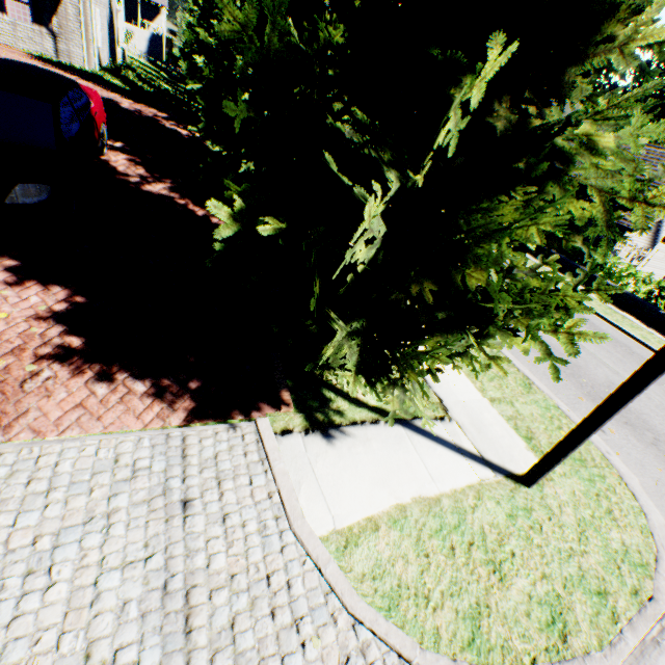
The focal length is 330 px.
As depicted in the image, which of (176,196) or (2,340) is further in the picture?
(176,196)

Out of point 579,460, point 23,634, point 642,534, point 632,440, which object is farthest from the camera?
point 632,440

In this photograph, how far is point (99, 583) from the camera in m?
2.83

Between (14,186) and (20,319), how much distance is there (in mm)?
2203

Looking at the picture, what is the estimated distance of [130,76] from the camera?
1948cm

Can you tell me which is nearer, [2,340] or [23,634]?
[23,634]

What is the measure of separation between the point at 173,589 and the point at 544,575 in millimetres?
4210

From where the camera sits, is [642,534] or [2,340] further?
[642,534]

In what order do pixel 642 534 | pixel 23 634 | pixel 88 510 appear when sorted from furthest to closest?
pixel 642 534, pixel 88 510, pixel 23 634

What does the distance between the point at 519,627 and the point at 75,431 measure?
17.4 feet

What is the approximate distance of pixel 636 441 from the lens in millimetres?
7250

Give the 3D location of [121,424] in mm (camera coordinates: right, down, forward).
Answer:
(-2583, 1124, 4062)

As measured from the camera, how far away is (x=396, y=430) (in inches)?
206

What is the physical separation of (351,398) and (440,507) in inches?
79.2

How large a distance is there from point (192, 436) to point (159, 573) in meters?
1.50

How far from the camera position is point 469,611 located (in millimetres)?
3480

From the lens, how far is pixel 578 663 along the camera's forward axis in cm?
340

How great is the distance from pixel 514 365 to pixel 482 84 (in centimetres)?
727

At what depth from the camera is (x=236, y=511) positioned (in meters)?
3.63

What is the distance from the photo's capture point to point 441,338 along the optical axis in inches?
137

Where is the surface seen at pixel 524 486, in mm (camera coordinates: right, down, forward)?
(2941, 2367, 5102)

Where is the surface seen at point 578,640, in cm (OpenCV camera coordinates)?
(264, 331, 357)

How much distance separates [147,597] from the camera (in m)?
2.85
